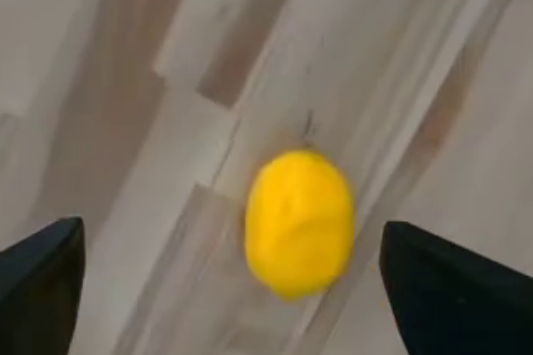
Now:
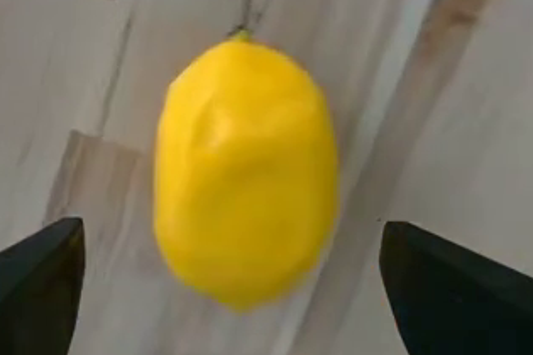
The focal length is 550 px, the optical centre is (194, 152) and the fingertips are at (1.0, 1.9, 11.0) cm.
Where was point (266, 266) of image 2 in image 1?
[311, 278]
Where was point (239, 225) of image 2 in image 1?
[301, 256]
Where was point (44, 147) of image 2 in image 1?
[179, 192]
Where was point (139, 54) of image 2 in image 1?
[242, 143]
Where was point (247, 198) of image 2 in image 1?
[305, 240]
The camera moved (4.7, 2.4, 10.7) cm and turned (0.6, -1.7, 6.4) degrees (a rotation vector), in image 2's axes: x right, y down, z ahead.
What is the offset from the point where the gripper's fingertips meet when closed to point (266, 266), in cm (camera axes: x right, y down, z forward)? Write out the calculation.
Same point in image 1: (311, 278)
Lens distortion: small
Without the rotation = (311, 278) rotated by (-0.6, 1.7, -6.4) degrees = (342, 270)
Shift in x = 342 - 266 = 76 px
Pixels from centre = 342 - 194 = 148 px
Depth = (focal length * move right - pixels from centre * move ahead) / shift = (550 * 4.7 - 148 * 10.7) / 76 = (2585 - 1583.6) / 76 = 1001.4 / 76 = 13.2 cm
Right of the camera = (x - centre x) * depth / focal length = (266 - 194) * 13.2 / 550 = 1.7 cm
Down from the camera = (y - centre y) * depth / focal length = (266 - 152) * 13.2 / 550 = 2.7 cm
From the fingertips = (right, down, depth) - fingertips = (1.7, 2.7, 13.2) - (1.0, 1.9, 11.0) = (0.7, 0.8, 2.2) cm
Between the fingers? no
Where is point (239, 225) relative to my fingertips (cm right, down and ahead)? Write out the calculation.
Same point in image 1: (301, 256)
Lens distortion: small
Without the rotation = (301, 256) rotated by (-0.6, 1.7, -6.4) degrees = (330, 249)
Shift in x = 330 - 239 = 91 px
Pixels from centre = 330 - 194 = 136 px
Depth = (focal length * move right - pixels from centre * move ahead) / shift = (550 * 4.7 - 136 * 10.7) / 91 = (2585 - 1455.2) / 91 = 1129.8 / 91 = 12.4 cm
Right of the camera = (x - centre x) * depth / focal length = (239 - 194) * 12.4 / 550 = 1.0 cm
Down from the camera = (y - centre y) * depth / focal length = (225 - 152) * 12.4 / 550 = 1.6 cm
From the fingertips = (right, down, depth) - fingertips = (1.0, 1.6, 12.4) - (1.0, 1.9, 11.0) = (0.0, -0.3, 1.4) cm
Between the fingers? maybe
